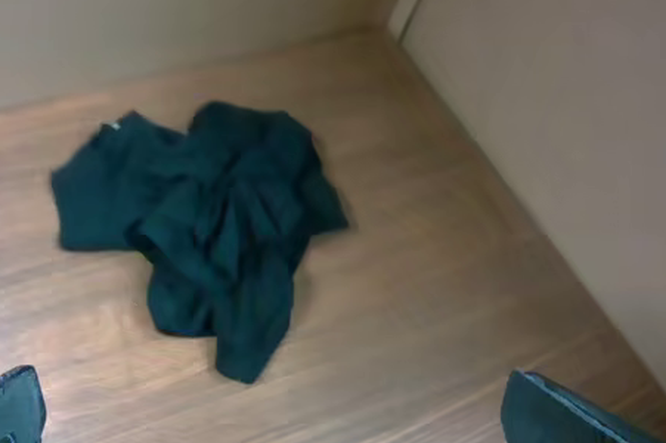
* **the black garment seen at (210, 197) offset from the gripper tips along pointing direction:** 37.0 cm
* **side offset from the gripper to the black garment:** left 7.5 cm
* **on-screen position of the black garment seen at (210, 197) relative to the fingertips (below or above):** above
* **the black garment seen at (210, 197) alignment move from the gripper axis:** left 7.5 cm / down 11.0 cm
